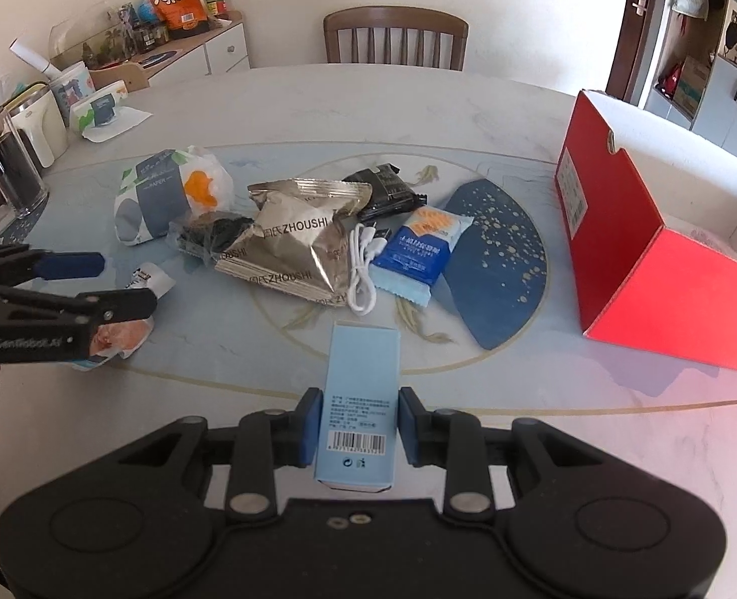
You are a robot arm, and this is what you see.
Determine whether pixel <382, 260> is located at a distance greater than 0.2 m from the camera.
Yes.
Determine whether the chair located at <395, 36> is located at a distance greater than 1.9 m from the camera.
No.
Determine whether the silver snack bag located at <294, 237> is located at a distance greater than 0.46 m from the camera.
No.
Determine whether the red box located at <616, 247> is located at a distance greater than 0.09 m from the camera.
Yes.
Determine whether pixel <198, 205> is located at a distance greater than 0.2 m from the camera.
Yes.
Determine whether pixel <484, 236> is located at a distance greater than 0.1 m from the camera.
Yes.
